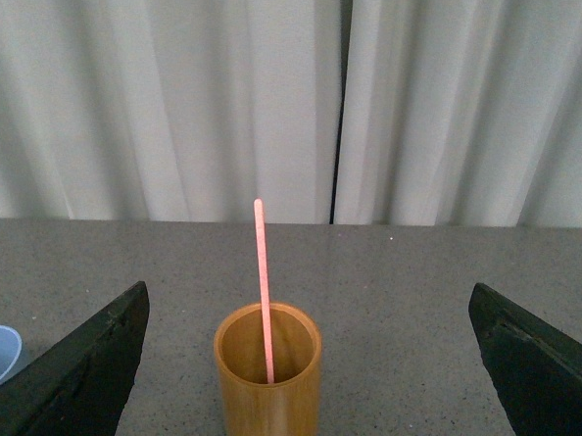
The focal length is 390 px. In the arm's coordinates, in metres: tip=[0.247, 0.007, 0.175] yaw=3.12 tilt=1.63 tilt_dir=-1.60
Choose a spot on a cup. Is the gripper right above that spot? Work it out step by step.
Cup: pixel (260, 409)
Spot straight below the gripper: below the picture
Offset right in the picture ≈ -0.020 m
Offset up in the picture ≈ 0.093 m
Picture right, in the arm's axes = (cos(yaw), sin(yaw)) = (cos(3.12), sin(3.12)) = (-1.000, 0.022)
Picture up, in the arm's axes = (-sin(yaw), cos(yaw)) = (-0.022, -1.000)
Move = offset right × picture right + offset up × picture up = -0.020 × (-1.000, 0.022) + 0.093 × (-0.022, -1.000) = (0.018, -0.093) m
New position = tip + move = (0.247, 0.007) + (0.018, -0.093) = (0.265, -0.086) m
Distance to move = √(0.018² + (-0.093)²) = 0.095 m
Lined up (within 0.02 m)? 0.095 ≥ 0.02, so no
